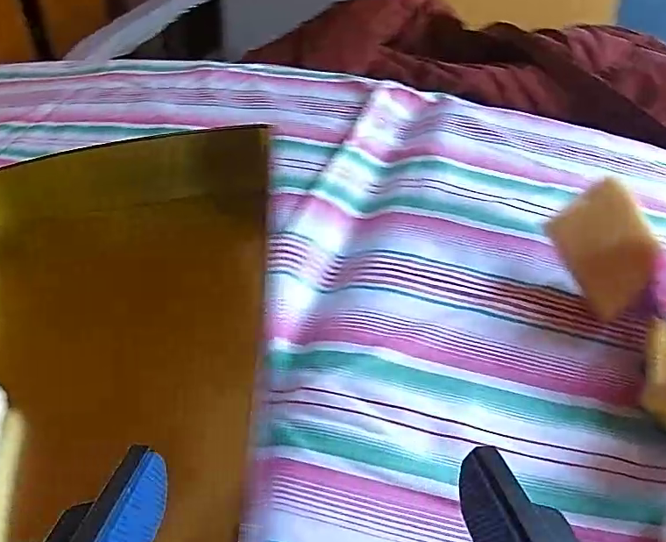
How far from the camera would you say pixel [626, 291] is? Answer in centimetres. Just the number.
26.2
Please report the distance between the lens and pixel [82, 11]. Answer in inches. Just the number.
47.1
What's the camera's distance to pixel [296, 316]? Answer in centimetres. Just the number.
29.5
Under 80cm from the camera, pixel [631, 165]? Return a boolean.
True
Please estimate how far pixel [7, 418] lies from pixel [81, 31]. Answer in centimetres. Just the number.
129.3
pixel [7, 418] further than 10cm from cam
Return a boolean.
True
